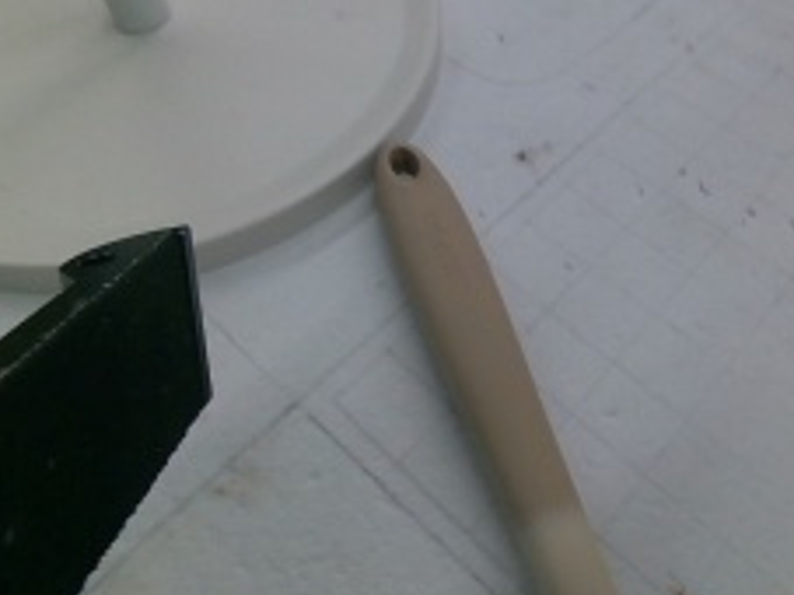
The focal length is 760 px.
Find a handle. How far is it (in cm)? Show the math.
Pixel: (442, 257)
Opposite edges: (462, 408), (534, 380)
Span in pixels = √((534 − 462)² + (408 − 380)²) = 77 px
True span ≈ 1.9 cm
Distance = focal length × true span / span in pixels = 760 × 1.9 / 77 = 18.8 cm
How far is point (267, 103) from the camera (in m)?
0.243
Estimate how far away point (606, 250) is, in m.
0.229
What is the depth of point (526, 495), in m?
0.171
